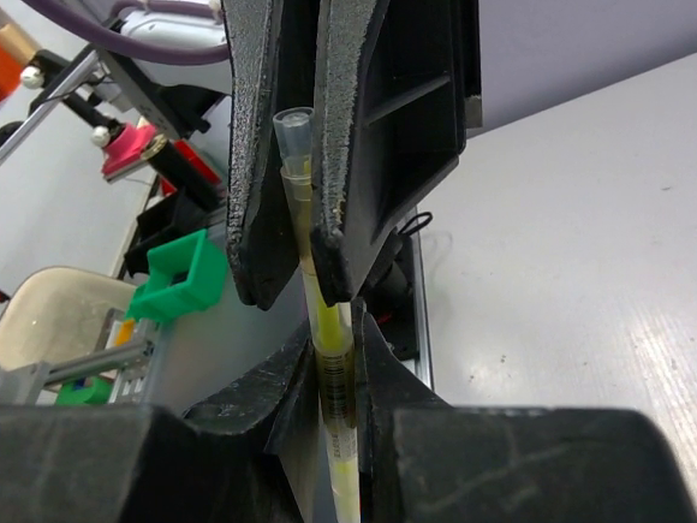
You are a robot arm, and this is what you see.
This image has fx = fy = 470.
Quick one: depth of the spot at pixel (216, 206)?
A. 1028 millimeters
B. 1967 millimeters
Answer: A
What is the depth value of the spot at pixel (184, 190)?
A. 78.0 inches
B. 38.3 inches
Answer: B
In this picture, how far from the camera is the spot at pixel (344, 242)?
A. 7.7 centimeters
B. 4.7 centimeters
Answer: A
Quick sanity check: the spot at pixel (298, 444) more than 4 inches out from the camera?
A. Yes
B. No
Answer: B
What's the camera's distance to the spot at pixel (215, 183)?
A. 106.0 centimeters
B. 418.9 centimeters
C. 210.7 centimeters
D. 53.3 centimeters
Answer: A
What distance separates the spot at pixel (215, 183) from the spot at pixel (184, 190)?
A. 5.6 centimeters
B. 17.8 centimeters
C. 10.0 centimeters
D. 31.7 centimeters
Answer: C
